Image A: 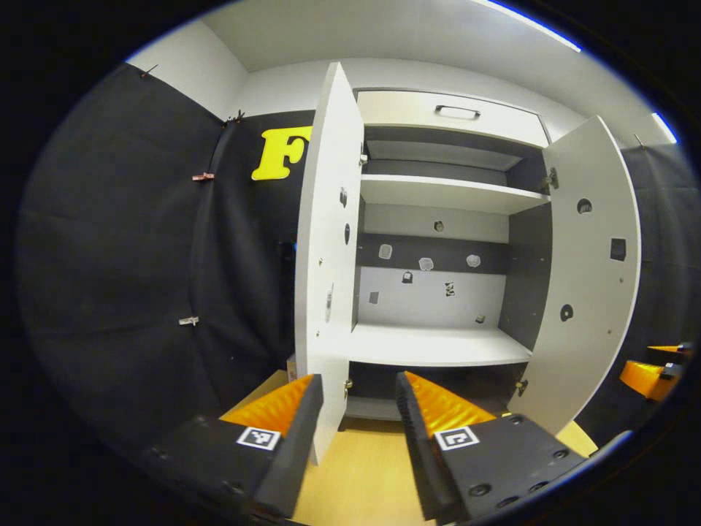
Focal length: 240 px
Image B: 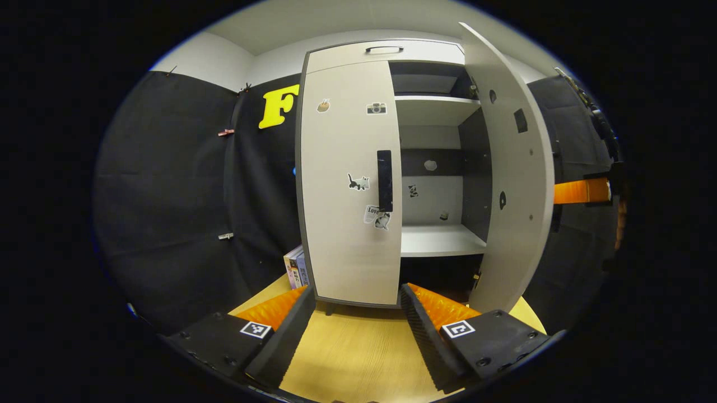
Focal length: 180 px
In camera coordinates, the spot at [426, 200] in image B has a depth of 664 millimetres.
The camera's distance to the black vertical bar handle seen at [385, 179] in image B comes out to 372 millimetres.
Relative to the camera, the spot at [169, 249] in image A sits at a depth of 659 millimetres.
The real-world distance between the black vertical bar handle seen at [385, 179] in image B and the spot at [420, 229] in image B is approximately 346 millimetres.
